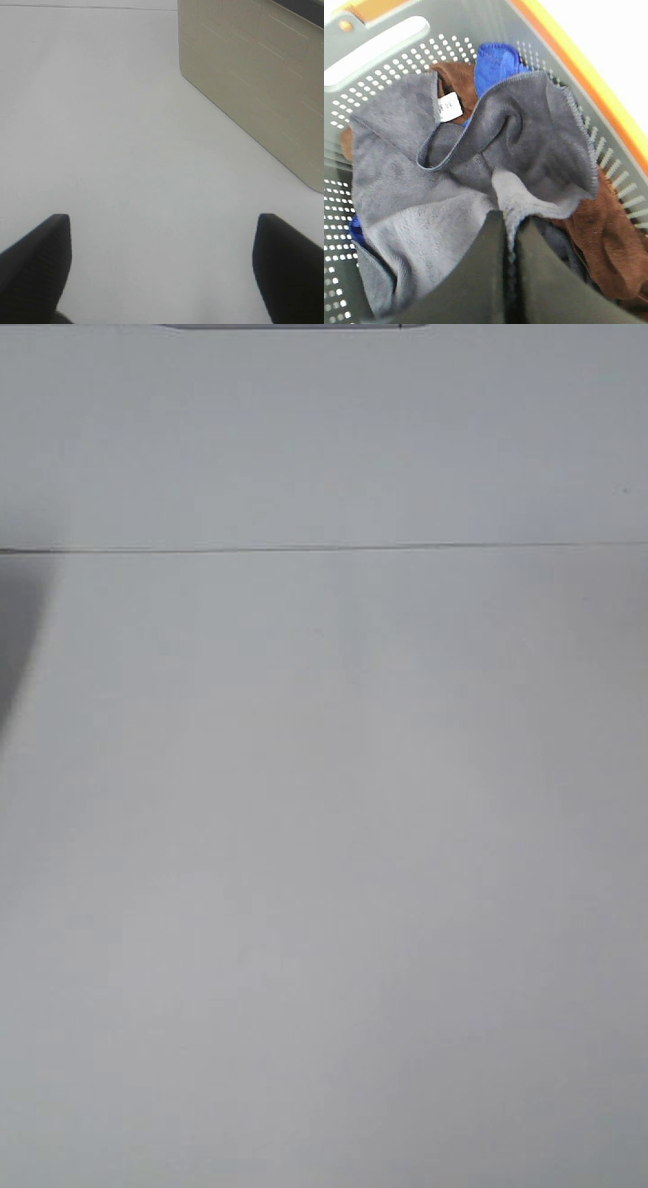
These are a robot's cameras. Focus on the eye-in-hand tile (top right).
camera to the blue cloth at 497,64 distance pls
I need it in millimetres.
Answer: Roughly 330 millimetres.
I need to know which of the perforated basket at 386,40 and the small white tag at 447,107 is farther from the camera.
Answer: The small white tag.
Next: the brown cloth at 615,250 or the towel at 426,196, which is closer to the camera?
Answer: The brown cloth.
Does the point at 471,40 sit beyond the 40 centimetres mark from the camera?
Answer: No.
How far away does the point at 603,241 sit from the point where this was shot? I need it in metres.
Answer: Roughly 0.292 metres.
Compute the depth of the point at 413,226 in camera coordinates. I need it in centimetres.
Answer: Roughly 30.7 centimetres.
